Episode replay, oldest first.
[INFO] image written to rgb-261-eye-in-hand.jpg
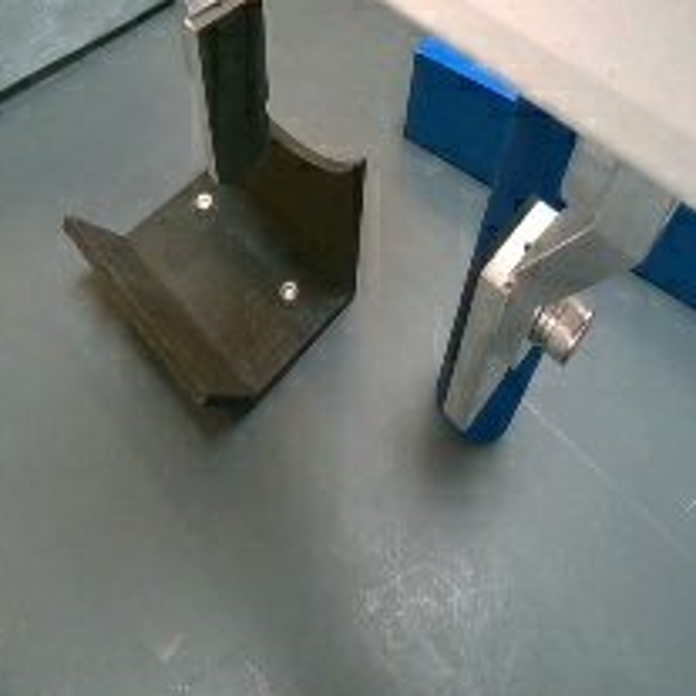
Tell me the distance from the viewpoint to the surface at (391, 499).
Depth: 9.9 in.
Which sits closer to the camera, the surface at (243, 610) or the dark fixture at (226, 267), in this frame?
The surface at (243, 610), I think.
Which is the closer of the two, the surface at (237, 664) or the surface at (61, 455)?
The surface at (237, 664) is closest.
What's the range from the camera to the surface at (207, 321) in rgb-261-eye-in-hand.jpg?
Maybe 11.1 in.
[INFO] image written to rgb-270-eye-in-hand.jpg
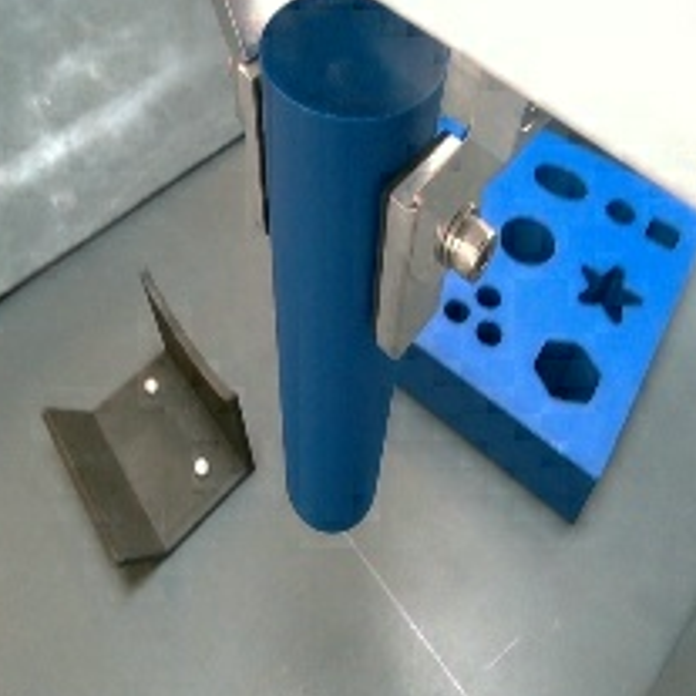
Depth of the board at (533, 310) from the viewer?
Close to 15.3 in.
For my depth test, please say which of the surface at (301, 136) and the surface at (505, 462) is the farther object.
The surface at (505, 462), I'd say.
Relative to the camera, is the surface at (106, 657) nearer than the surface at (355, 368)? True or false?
False
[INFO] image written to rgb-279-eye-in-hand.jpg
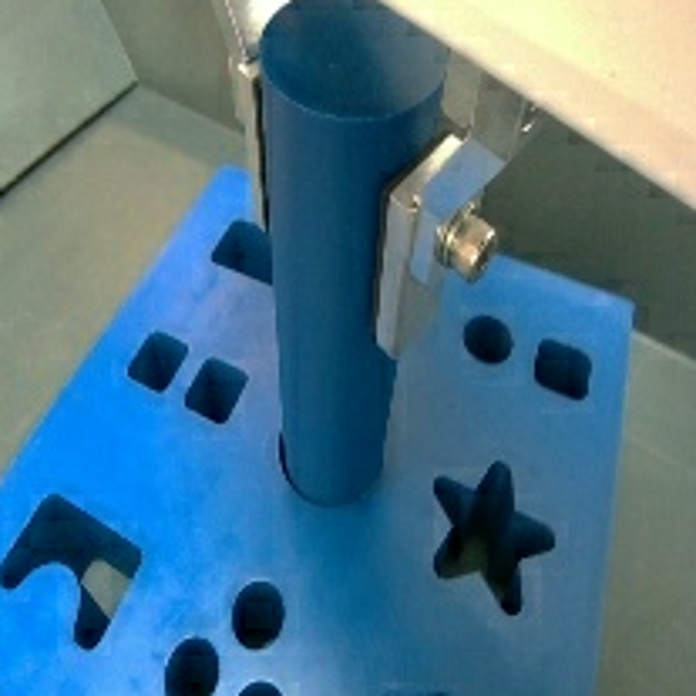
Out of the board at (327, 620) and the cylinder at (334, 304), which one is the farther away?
That's the board.
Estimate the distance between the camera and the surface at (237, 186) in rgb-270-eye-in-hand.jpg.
I'd say 21.4 in.
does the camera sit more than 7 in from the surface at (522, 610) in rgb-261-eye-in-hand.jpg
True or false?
True
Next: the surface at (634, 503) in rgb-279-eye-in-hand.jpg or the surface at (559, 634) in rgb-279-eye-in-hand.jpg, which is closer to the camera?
The surface at (559, 634) in rgb-279-eye-in-hand.jpg is closer to the camera.
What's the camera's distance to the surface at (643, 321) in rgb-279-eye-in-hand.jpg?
12.0 in, roughly.
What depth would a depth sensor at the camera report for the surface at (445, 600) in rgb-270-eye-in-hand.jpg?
I'd say 13.4 in.
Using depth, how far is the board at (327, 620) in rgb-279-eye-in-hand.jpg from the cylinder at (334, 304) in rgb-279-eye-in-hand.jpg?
Roughly 3.6 in.
